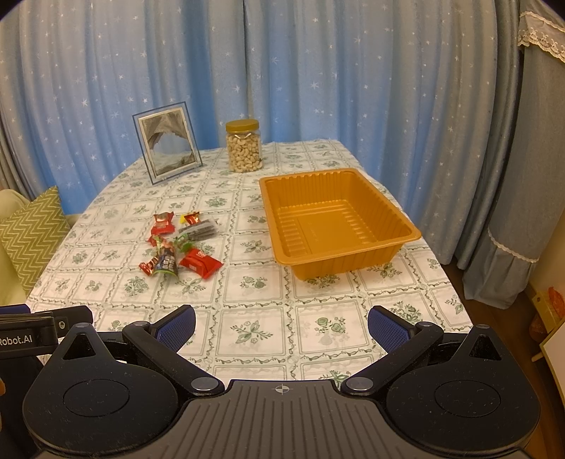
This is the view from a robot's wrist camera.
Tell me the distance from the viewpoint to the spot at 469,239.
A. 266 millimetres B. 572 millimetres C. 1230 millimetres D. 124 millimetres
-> C. 1230 millimetres
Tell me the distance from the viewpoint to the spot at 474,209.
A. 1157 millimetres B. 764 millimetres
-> A. 1157 millimetres
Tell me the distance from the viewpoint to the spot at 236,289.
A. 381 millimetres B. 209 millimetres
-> A. 381 millimetres
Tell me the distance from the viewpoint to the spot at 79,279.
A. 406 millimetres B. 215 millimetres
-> A. 406 millimetres
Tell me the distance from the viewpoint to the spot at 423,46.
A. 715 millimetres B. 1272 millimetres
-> A. 715 millimetres
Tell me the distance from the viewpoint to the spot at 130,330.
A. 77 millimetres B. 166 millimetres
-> A. 77 millimetres
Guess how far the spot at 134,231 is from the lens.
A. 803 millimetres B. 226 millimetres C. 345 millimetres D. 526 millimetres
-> D. 526 millimetres
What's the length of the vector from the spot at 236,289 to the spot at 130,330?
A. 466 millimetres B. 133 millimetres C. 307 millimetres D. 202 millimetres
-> C. 307 millimetres
